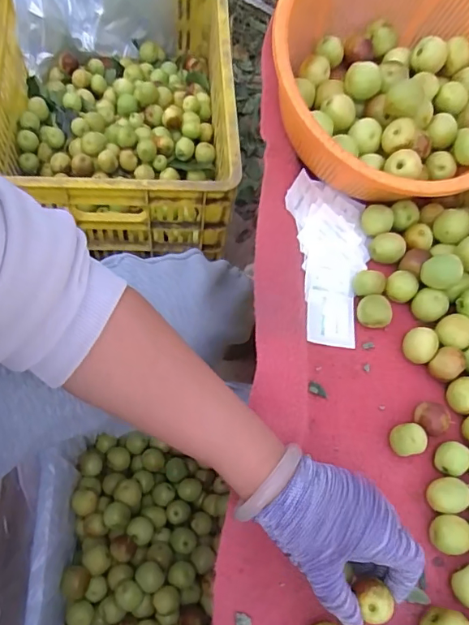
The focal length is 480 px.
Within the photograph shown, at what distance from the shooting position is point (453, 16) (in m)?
0.615

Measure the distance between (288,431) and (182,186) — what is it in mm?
392

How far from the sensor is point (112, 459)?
2.068ft

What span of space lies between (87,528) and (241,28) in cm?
113.3

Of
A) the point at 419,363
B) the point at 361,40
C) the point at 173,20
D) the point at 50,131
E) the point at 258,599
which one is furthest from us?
the point at 173,20

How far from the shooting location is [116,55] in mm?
976

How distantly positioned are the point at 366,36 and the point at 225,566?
57.2cm

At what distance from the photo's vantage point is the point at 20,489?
54.5cm

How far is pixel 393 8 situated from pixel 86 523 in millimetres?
719

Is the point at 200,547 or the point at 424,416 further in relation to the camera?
the point at 200,547

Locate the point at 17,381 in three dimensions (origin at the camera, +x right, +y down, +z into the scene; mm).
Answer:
(-176, 57, 376)

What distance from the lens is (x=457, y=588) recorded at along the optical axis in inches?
14.94

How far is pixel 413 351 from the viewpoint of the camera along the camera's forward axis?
47.9cm

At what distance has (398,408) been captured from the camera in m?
0.456

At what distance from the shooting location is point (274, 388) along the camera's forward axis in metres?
0.404

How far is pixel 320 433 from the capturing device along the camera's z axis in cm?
43.9

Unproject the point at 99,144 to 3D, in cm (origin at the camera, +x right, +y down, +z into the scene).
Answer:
(-22.1, -26.1, 82.1)

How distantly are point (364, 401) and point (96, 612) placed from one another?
0.400m

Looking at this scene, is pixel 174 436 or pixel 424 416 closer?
pixel 174 436

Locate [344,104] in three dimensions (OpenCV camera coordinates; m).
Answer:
(0.107, -0.200, 0.531)

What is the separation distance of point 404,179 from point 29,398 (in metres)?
0.388

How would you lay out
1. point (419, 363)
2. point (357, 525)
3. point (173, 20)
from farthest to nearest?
point (173, 20) > point (419, 363) > point (357, 525)

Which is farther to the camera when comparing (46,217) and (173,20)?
(173,20)
